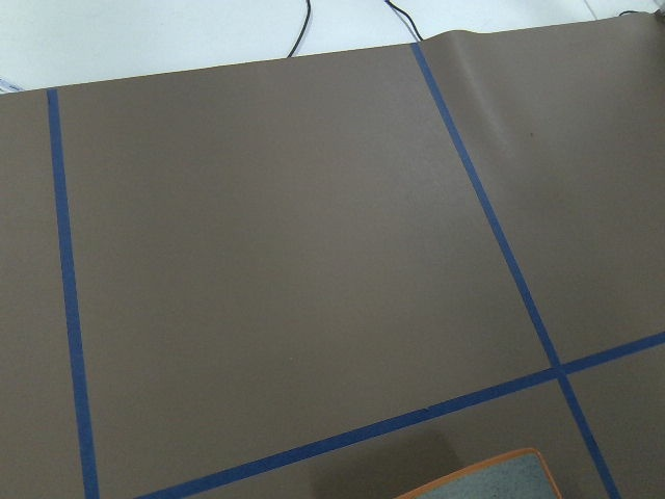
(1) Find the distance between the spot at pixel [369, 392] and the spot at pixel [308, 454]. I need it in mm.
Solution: 72 millimeters
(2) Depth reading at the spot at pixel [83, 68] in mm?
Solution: 626 millimeters
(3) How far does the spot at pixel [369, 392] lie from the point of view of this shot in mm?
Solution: 415 millimeters
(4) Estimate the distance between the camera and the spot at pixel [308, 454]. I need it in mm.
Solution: 390 millimeters
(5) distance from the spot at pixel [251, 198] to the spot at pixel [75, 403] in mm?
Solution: 231 millimeters
